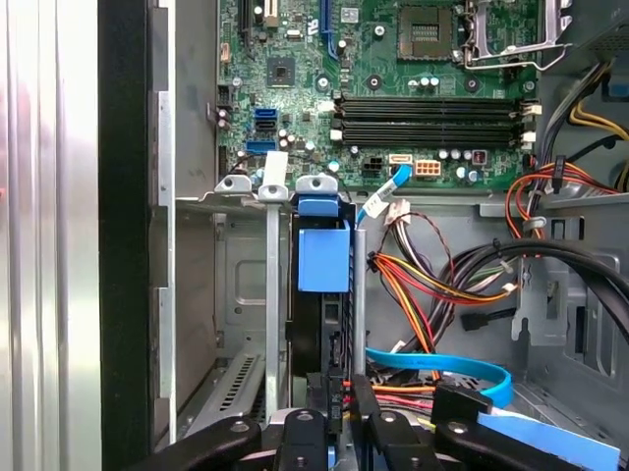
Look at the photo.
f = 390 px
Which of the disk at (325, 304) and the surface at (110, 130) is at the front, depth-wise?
surface at (110, 130)
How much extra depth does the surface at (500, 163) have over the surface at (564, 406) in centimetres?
4.0
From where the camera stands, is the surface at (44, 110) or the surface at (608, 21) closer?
surface at (608, 21)
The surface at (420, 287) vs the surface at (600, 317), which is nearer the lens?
surface at (420, 287)
